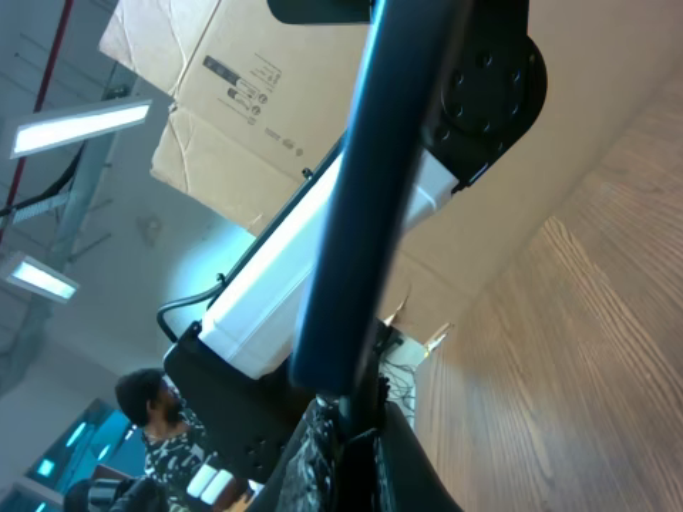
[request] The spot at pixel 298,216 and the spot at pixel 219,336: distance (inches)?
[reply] 3.5
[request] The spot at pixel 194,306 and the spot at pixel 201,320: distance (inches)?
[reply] 0.9
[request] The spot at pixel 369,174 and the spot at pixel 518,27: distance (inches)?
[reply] 7.1
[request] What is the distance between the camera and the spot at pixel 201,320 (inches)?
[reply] 11.6
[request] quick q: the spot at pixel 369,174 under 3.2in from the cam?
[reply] yes
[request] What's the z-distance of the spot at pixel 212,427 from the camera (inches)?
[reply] 11.9
